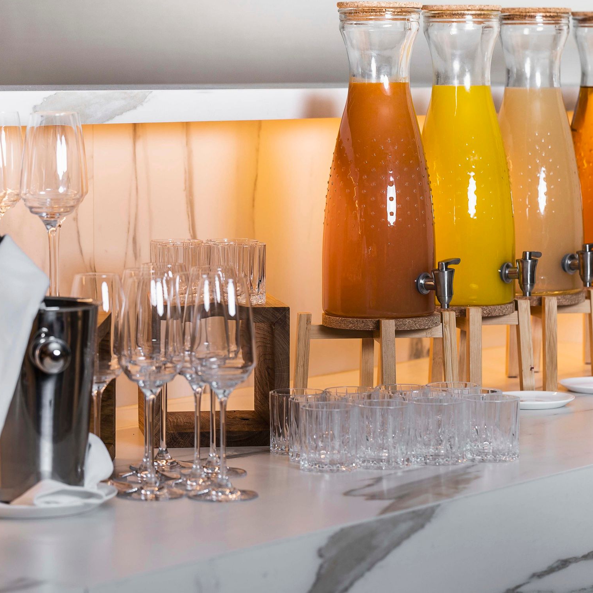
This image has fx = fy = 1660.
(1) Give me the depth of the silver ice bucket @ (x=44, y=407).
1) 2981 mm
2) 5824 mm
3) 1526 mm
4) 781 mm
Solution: 3
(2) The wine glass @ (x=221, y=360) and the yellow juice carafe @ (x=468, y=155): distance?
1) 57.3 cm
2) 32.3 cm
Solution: 1
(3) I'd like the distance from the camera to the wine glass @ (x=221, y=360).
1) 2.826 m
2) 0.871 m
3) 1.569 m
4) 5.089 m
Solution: 3
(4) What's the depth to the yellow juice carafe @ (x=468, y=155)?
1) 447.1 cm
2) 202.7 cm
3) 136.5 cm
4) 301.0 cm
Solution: 2
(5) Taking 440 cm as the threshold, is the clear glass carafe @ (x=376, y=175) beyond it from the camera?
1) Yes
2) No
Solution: 2
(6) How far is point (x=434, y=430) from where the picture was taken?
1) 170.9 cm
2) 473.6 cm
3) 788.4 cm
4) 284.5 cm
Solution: 1
